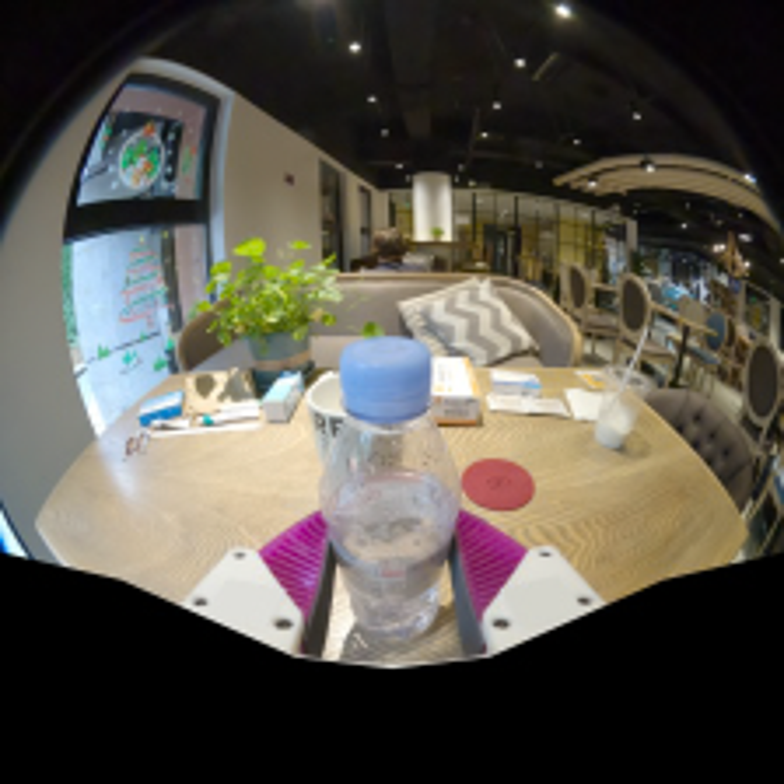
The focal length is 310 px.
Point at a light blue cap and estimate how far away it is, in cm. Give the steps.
Location: (383, 379)
Edges: (341, 379), (428, 379)
Apparent size = 428 − 341 = 87 px
True size ≈ 2.6 cm
Distance from the camera = focal length × true size ÷ apparent size = 310 × 2.6 ÷ 87 = 9.3 cm
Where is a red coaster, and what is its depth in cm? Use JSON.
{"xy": [502, 484], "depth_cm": 33.4}
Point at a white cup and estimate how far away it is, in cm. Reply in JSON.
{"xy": [327, 414], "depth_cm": 24.2}
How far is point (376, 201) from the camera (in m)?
5.311
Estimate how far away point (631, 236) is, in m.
4.264
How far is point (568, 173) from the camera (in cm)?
353.5
